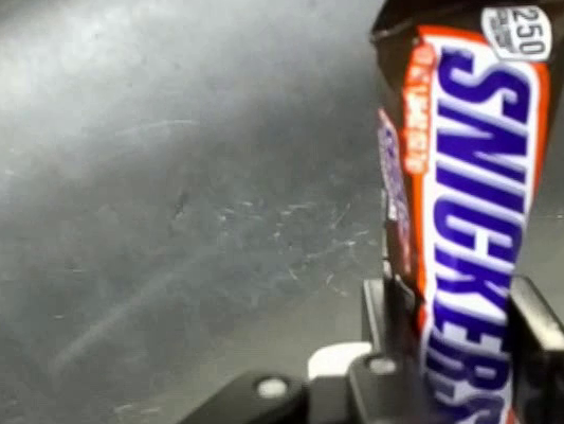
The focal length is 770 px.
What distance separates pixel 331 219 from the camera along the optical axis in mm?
274

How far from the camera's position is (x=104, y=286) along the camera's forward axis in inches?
11.24

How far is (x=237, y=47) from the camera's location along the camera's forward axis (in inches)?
10.02

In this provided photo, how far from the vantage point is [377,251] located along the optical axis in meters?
0.277

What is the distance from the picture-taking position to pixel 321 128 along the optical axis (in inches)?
10.34

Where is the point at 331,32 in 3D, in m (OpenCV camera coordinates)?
(0.016, -0.058, 0.251)

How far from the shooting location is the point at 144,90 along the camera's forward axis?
0.261m

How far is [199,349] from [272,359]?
2.8cm

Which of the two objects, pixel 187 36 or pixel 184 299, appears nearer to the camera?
pixel 187 36

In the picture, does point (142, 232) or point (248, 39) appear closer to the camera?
point (248, 39)

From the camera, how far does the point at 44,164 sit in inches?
10.67

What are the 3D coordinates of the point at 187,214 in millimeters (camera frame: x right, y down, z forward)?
(-33, 1, 275)

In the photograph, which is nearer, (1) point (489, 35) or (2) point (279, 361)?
(1) point (489, 35)

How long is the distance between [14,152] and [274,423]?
0.620ft

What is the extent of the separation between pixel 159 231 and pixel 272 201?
4.2 centimetres

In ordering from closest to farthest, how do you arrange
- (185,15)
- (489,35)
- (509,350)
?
(489,35) < (509,350) < (185,15)

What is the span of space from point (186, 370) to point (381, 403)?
197 mm

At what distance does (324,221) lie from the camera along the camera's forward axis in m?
0.274

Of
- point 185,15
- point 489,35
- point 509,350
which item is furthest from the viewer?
point 185,15

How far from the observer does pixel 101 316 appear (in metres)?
0.289

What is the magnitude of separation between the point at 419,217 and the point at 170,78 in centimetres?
14.4

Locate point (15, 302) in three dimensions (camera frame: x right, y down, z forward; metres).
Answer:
(-0.099, 0.034, 0.289)

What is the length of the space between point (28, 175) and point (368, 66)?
123 mm
